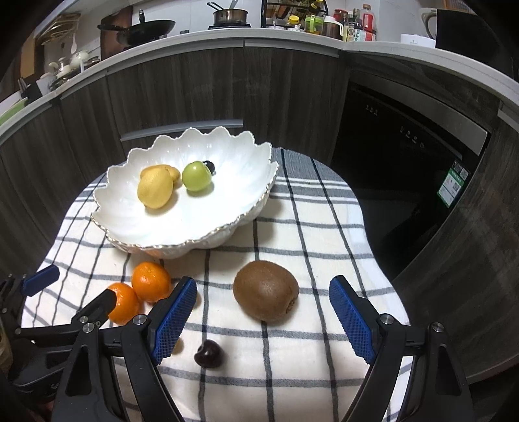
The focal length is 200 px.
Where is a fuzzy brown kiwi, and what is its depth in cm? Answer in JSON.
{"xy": [266, 295], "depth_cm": 16.2}
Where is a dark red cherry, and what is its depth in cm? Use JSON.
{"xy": [209, 354], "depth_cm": 14.2}
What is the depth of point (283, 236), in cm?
26.6
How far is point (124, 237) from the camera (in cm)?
21.7
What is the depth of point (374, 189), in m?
0.548
